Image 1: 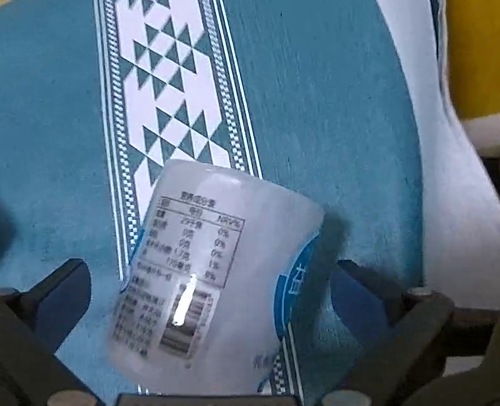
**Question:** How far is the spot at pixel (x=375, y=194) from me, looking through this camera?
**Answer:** 7.4 inches

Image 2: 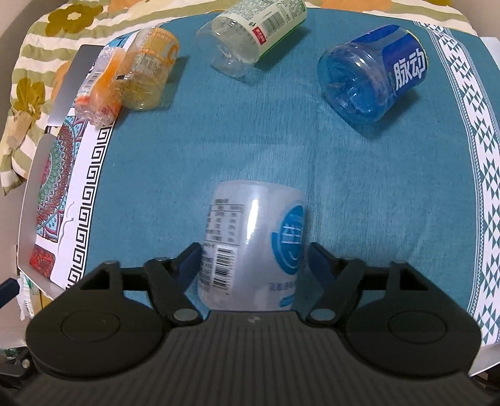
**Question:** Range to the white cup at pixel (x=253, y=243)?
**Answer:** 4.5 inches

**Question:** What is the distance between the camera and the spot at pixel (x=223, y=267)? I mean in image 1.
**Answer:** 5.4 inches

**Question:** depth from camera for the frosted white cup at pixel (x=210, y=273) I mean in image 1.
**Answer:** 5.4 inches

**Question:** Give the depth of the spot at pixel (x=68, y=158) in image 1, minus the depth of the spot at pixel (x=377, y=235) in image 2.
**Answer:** 2.4 inches

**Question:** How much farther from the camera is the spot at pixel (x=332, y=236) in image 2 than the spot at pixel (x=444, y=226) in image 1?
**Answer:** 1.0 inches

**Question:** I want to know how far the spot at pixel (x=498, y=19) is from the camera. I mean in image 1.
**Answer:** 11.8 inches

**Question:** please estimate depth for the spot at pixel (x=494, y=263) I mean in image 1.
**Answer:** 4.8 inches

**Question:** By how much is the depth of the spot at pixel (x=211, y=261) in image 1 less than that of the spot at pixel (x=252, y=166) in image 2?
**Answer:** 2.1 inches

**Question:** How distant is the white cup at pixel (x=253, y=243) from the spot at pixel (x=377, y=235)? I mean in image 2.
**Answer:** 4.2 inches

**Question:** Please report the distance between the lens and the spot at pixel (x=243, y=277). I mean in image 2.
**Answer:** 4.4 inches

